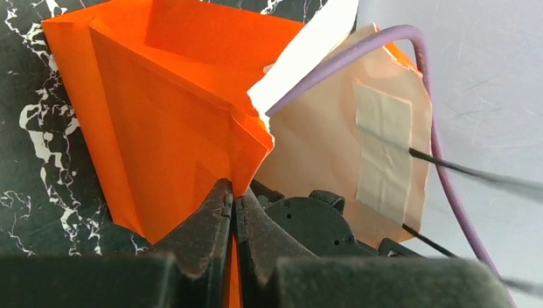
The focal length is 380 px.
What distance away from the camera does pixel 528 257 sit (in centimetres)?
63.9

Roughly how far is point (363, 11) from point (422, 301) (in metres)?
0.708

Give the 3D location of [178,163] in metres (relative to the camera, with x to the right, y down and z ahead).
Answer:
(-0.044, 0.004, 0.174)

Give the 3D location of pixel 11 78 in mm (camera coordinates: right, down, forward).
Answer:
(-195, -57, 264)

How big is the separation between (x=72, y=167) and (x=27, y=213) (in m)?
0.052

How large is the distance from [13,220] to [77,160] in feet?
0.229

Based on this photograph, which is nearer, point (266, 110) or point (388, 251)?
point (266, 110)

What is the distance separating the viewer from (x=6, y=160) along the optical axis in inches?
10.98

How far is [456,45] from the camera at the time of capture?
60.5 centimetres

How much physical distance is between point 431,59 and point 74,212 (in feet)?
1.879

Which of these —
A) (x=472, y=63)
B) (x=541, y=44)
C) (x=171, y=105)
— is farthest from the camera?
(x=472, y=63)

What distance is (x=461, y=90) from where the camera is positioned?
621 mm

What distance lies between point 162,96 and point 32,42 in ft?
0.594

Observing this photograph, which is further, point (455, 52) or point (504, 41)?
point (455, 52)

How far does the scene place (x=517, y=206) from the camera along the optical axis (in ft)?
2.047

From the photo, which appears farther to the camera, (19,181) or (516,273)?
(516,273)

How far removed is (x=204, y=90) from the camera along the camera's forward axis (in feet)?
0.449

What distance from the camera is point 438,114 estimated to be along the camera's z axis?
65.5 cm

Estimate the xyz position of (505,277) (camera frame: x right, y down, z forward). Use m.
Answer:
(0.392, 0.208, 0.673)

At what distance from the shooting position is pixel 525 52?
0.554m

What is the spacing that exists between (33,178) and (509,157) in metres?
0.641

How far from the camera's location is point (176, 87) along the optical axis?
0.150m

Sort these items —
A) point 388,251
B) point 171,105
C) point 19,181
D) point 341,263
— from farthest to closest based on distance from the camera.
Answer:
point 19,181 → point 388,251 → point 171,105 → point 341,263
